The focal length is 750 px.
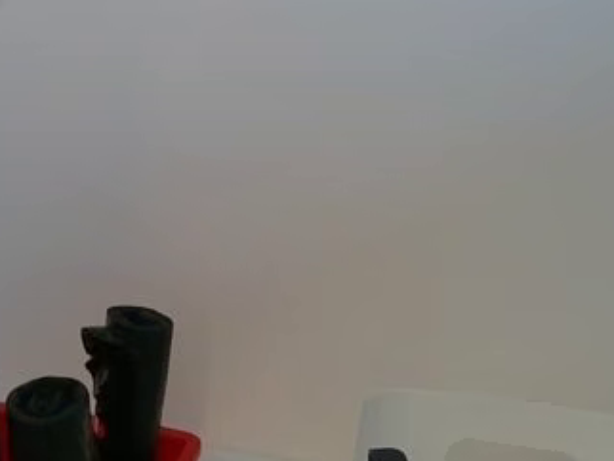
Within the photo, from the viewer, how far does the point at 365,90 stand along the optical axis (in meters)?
0.524

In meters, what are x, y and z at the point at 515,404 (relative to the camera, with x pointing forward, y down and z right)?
(0.483, 0.108, 0.127)

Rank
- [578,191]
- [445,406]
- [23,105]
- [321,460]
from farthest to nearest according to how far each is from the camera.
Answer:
[321,460] → [23,105] → [578,191] → [445,406]

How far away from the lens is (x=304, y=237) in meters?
0.557

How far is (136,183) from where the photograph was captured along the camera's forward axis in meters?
0.563

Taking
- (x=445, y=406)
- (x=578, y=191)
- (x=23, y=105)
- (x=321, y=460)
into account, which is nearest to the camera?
(x=445, y=406)

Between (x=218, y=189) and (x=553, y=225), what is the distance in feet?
0.763

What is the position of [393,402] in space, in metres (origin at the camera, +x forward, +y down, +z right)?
(0.487, 0.110, 0.054)

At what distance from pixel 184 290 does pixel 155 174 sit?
94 millimetres

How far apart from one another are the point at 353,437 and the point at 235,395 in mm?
98

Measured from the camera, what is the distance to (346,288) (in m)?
0.563

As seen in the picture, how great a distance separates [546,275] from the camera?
1.776 feet

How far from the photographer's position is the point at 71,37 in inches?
21.26

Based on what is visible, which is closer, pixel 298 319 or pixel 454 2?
pixel 454 2

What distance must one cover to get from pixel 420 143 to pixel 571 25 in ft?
0.379

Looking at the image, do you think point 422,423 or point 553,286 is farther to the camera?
point 553,286

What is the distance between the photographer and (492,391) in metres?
0.568

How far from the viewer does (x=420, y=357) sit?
1.866ft

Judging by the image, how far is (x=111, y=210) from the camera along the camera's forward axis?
0.571 metres

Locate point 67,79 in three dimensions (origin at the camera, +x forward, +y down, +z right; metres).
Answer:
(0.549, -0.114, -0.180)

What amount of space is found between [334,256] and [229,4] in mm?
193

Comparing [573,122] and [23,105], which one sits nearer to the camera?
[573,122]

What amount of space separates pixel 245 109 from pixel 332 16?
3.43 inches
